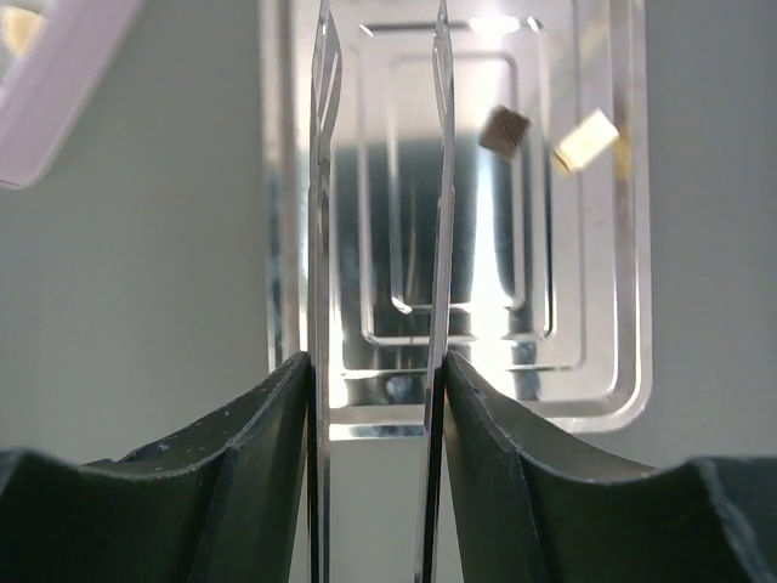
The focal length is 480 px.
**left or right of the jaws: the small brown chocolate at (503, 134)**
right

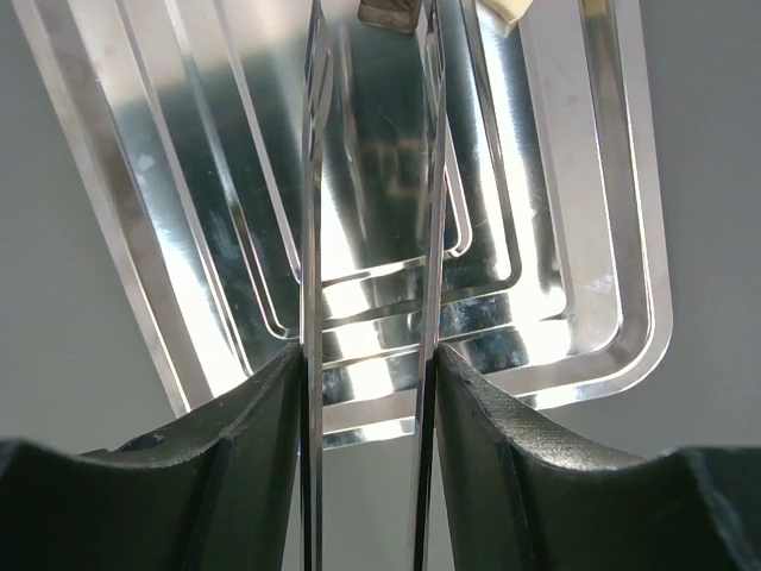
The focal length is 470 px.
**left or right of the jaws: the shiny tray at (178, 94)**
left

